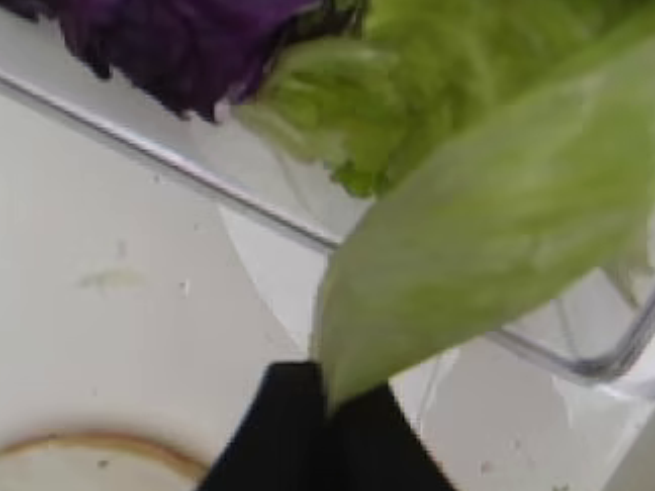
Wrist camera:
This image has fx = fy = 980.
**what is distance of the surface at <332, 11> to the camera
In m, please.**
0.211 metres

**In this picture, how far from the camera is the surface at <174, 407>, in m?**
0.263 metres

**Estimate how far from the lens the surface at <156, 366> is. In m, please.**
0.260 metres

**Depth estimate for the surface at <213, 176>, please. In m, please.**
0.243 metres

